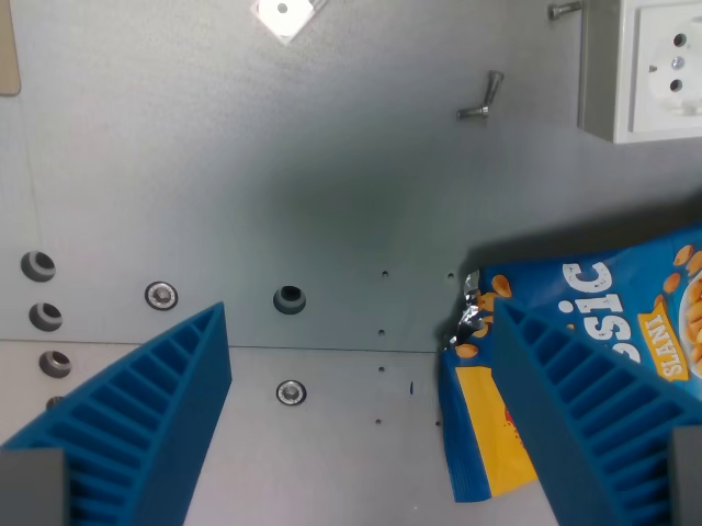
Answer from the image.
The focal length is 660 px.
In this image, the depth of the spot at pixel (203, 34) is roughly 0.333m.
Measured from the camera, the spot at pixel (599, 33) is 0.321m away.
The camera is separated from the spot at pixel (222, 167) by 0.363m.
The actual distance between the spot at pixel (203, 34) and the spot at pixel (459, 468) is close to 0.290m.
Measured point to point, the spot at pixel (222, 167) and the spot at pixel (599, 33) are 0.203m apart.
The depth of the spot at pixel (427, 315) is 0.405m.
